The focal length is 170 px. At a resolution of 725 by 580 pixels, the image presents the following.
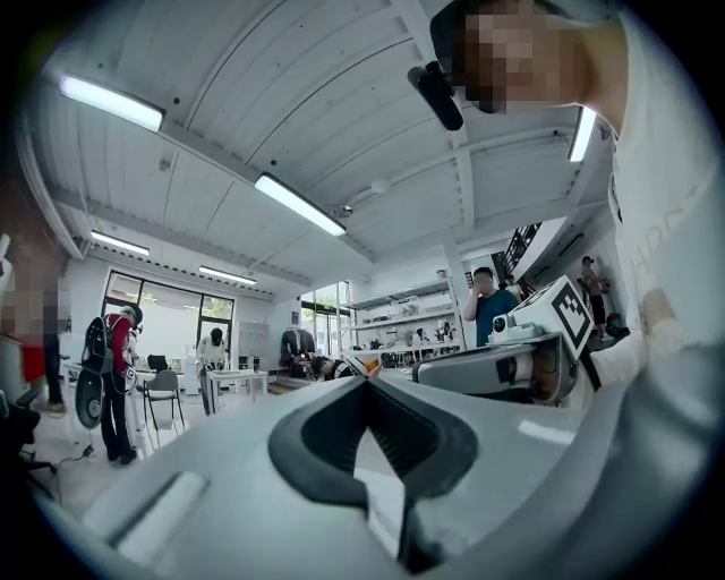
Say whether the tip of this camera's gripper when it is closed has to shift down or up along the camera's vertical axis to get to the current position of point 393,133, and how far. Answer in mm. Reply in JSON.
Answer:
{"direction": "up", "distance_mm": 1556}

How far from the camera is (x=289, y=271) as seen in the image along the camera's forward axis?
12.848 feet

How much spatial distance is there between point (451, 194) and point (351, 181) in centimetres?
136.2

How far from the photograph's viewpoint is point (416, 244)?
10.094 feet

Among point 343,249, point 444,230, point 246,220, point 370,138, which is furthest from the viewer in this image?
point 343,249

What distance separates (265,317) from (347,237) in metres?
4.024

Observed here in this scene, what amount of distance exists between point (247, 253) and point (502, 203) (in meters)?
4.603

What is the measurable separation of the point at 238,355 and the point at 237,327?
0.753 m

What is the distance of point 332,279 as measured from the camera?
415.1 centimetres

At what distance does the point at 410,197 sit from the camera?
2105 millimetres

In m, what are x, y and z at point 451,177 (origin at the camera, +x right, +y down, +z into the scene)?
(1.067, -1.415, 1.754)

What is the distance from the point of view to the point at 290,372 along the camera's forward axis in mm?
4749

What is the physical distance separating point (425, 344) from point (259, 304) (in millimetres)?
5002

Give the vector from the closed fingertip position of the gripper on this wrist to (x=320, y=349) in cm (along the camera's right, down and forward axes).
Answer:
(-162.1, 203.3, 575.4)

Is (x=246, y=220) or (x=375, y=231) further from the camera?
(x=375, y=231)

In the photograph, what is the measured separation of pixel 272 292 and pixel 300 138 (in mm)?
4895

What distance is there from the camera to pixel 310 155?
4.670 feet

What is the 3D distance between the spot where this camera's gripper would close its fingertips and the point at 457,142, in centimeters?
206.3

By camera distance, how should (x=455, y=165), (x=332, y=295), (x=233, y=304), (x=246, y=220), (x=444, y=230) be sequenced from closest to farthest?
(x=455, y=165), (x=246, y=220), (x=444, y=230), (x=233, y=304), (x=332, y=295)

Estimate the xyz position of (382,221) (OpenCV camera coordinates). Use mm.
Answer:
(272, -1100, 2562)

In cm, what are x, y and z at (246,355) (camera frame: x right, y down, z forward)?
(-317.9, 171.1, 390.5)

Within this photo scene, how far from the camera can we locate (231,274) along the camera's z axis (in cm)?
293.1

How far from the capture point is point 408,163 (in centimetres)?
160.1

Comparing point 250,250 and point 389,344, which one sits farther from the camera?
point 250,250

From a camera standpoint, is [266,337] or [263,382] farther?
[266,337]

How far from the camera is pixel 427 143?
4.448 ft

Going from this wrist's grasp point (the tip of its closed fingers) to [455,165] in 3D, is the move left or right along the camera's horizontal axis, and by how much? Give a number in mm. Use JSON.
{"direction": "right", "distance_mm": 1048}
